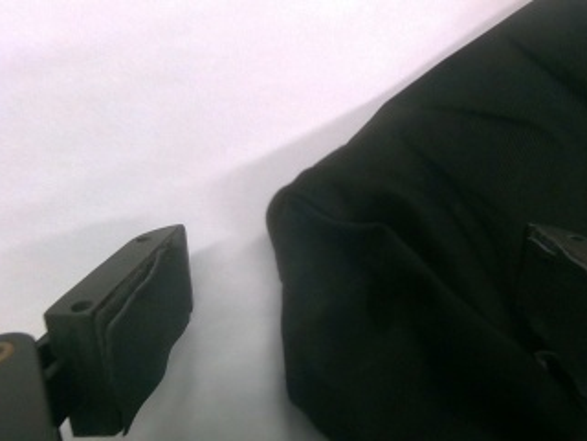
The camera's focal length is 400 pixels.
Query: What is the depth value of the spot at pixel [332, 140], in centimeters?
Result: 12.8
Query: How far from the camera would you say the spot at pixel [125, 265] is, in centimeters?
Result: 7.4
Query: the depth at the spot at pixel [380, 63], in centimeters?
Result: 14.8
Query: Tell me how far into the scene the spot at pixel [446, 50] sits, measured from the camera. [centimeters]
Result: 15.7
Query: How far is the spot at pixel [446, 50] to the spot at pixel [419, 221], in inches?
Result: 3.3
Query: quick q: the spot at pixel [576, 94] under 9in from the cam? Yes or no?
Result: yes
